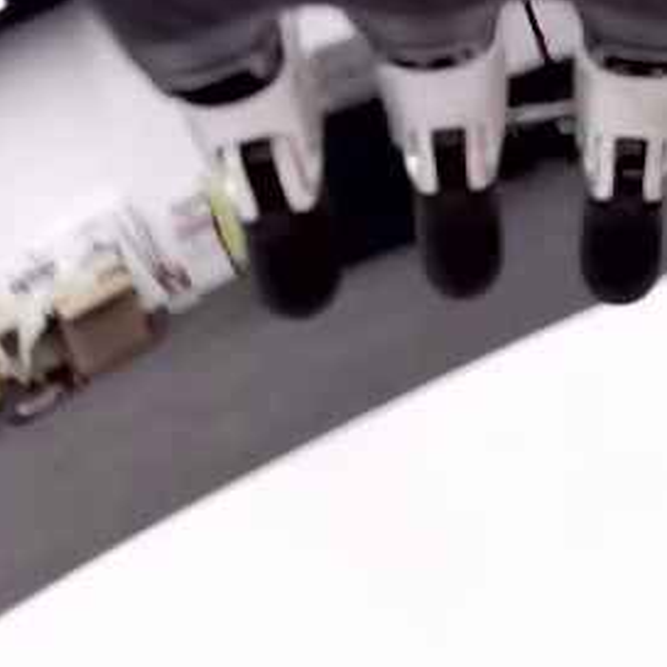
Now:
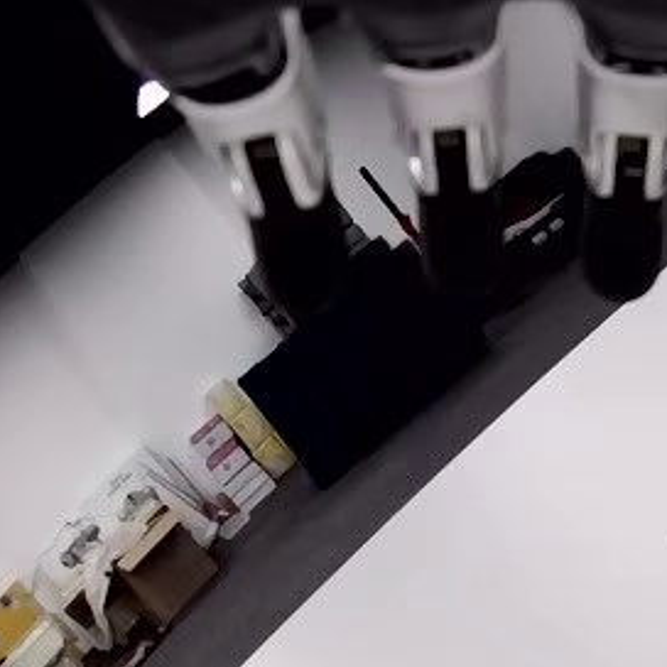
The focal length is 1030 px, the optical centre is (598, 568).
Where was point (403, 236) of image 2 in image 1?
hidden
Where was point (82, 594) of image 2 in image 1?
[16, 327]
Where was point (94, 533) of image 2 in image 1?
[49, 268]
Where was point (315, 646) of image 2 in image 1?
[68, 641]
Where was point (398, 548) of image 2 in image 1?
[165, 569]
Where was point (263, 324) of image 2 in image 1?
hidden
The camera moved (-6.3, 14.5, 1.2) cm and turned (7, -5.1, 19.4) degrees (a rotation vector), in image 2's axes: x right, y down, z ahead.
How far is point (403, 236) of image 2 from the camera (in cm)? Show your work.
In image 1: hidden, so can't triangulate
Depth ≈ 488.9 cm
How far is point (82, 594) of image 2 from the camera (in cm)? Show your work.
In image 1: (16, 327)
Lens distortion: too large to triangulate
Depth ≈ 430.7 cm
